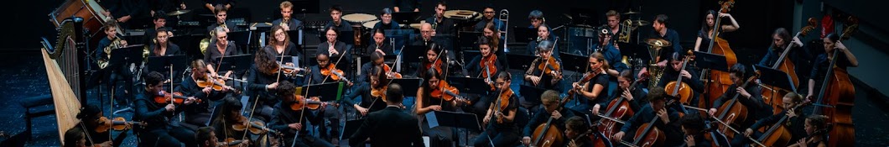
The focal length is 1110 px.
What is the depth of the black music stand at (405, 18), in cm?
1389.1
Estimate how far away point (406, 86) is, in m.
10.203
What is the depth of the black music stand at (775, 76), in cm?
985.9
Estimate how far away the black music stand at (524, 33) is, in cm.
1292.2
